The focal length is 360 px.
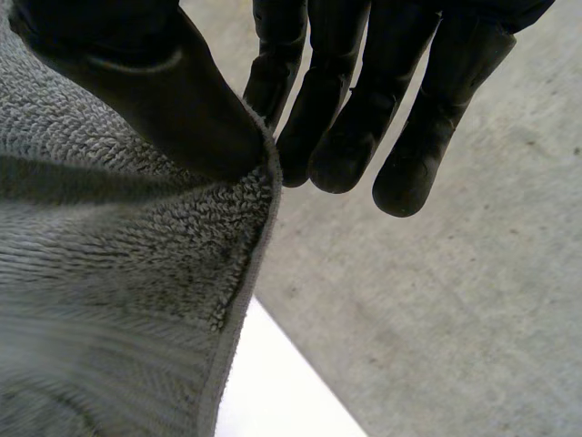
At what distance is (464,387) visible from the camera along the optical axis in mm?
610

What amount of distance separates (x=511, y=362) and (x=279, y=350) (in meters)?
0.395

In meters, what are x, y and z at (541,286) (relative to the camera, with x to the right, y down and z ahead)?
(0.405, 0.113, 0.566)

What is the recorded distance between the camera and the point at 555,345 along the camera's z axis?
21.99 inches

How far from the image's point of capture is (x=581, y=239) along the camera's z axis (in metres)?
0.546

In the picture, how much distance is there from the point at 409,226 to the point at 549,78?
319 millimetres

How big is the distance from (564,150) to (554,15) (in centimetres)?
21.5

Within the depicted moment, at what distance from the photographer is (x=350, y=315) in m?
0.688

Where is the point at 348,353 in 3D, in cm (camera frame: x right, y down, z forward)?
(11.7, 26.6, 68.9)

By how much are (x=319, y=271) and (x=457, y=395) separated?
12.63 inches

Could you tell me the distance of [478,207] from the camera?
603 mm

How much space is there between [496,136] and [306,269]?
0.415m

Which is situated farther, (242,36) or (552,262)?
(242,36)

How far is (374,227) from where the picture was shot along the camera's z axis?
0.671 metres

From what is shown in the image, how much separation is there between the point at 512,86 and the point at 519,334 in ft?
1.336

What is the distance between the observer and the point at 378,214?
669 mm

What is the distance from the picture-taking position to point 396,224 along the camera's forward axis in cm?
65.6

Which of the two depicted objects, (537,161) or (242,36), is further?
(242,36)

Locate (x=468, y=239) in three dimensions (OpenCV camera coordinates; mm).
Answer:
(309, 42, 609)

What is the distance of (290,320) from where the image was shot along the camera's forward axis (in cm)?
73.6
